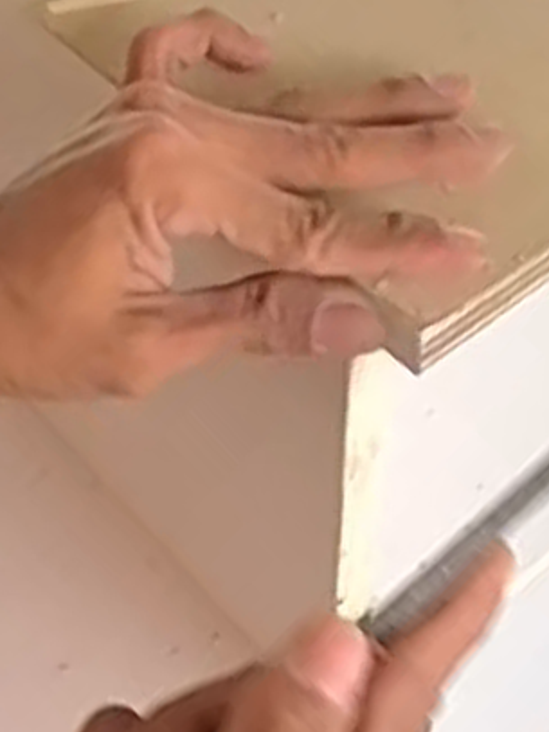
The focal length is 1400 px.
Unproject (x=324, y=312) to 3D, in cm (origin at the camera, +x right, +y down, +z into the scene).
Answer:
(1.3, -1.5, 37.1)

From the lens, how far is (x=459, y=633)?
12.70 inches

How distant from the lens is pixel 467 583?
32.5cm

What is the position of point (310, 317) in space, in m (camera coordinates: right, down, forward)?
(0.009, -0.013, 0.371)

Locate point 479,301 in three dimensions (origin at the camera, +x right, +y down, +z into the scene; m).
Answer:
(0.054, -0.018, 0.376)

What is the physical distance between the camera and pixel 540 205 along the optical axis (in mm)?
387

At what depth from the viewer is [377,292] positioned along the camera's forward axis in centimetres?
37.2

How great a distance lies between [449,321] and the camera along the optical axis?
37.1 centimetres

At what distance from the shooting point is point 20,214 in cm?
35.3

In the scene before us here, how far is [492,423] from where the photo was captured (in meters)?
0.660

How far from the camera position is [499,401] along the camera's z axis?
2.166ft

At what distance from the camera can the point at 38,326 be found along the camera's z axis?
1.170 ft
